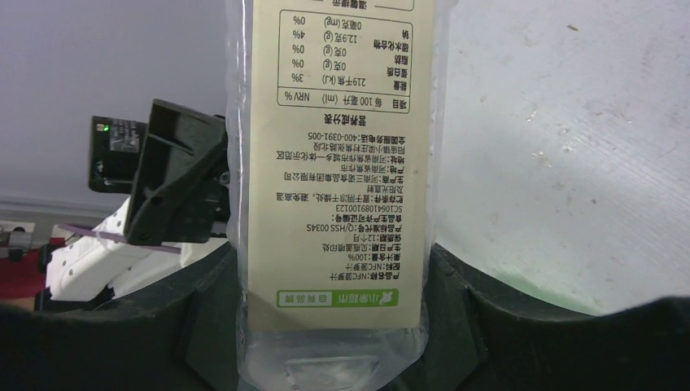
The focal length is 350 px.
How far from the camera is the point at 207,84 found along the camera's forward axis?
0.633m

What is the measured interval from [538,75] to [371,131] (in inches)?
14.44

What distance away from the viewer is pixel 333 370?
0.117m

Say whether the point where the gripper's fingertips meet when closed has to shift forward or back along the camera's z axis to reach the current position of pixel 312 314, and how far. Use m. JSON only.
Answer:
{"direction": "back", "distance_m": 0.045}

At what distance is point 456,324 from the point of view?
88mm

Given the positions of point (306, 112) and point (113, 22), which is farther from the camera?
point (113, 22)

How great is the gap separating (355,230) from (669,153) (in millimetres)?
345

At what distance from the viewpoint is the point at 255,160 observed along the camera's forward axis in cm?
9.8

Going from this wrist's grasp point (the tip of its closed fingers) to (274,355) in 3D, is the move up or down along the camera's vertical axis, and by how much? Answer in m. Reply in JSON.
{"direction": "down", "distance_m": 0.032}

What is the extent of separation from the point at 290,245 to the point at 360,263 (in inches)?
0.83

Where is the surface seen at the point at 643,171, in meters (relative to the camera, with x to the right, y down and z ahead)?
(0.268, -0.021, 0.311)

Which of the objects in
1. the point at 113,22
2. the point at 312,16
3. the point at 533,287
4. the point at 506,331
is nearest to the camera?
the point at 506,331

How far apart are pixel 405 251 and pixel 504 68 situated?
1.261 feet

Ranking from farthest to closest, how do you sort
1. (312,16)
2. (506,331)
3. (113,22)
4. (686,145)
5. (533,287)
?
1. (113,22)
2. (533,287)
3. (686,145)
4. (312,16)
5. (506,331)

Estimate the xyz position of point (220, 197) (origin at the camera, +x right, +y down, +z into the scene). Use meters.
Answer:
(-0.089, 0.002, 0.257)

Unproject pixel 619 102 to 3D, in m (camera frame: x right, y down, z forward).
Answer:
(0.262, -0.088, 0.330)

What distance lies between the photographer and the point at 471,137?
16.74 inches

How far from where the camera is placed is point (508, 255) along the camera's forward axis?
37.7cm

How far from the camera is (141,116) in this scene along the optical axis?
0.613m

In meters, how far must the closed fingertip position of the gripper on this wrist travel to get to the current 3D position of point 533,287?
0.296

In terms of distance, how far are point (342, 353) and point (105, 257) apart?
0.414m

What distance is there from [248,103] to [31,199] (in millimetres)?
719

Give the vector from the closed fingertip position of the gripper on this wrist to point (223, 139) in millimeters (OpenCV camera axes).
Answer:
(-69, -52, 64)

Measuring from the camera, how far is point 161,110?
22.6 centimetres

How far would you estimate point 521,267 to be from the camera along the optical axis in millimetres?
367

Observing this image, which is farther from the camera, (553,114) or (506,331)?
(553,114)

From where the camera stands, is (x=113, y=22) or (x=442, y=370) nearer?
(x=442, y=370)
